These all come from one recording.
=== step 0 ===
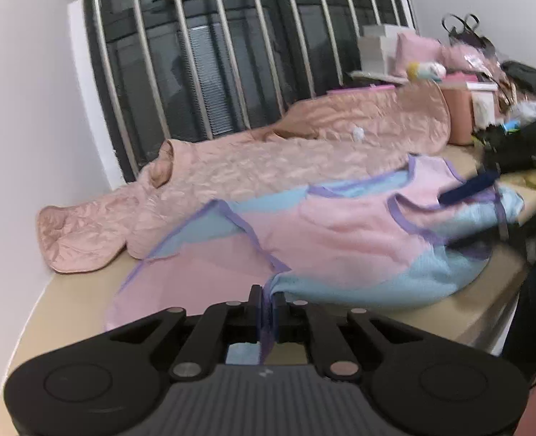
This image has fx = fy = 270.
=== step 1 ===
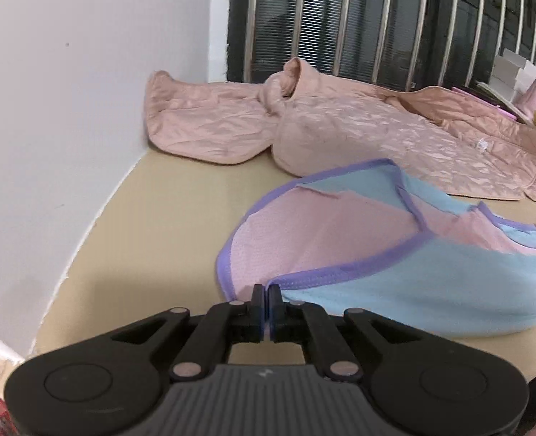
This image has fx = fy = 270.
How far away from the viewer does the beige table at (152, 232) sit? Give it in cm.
I'd estimate 22.0 centimetres.

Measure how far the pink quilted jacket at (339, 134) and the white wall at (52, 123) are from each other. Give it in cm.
About 39.3 centimetres, straight-line.

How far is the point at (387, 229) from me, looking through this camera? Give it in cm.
Roughly 22.9 centimetres from the viewpoint.

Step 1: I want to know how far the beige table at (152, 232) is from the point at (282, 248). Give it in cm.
About 11.5 centimetres, straight-line.

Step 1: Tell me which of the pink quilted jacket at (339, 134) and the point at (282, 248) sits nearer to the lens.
The point at (282, 248), it seems.

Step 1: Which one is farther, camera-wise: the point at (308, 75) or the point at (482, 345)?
The point at (308, 75), it's more distant.

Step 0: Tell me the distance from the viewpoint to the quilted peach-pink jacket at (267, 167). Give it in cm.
57.7 centimetres.

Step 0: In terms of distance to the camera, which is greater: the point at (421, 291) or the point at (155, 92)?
My answer is the point at (155, 92).

